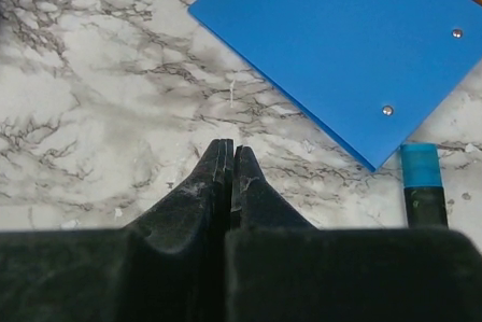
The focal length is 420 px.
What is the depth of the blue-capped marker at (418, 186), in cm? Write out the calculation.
Physical span ≈ 2.5 cm
Opposite edges: (405, 188), (441, 183)
Apparent span = √((441 - 405)² + (188 - 183)²) = 36 px
Depth = focal length · physical span / apparent span = 420 · 2.5 / 36 = 29.2 cm
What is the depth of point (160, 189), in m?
0.340
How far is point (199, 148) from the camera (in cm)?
34.9
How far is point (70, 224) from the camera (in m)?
0.339
